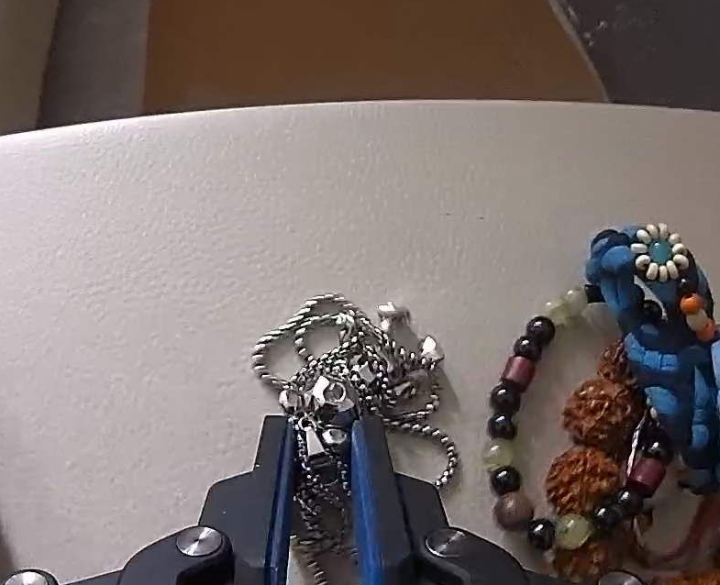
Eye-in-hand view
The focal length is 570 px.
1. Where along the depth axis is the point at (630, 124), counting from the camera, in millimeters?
181
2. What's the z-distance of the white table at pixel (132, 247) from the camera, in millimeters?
139
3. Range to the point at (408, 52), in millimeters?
761
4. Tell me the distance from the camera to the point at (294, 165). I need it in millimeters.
154
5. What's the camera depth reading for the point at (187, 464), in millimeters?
122
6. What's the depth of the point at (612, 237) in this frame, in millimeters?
135
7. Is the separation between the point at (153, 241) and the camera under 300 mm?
yep
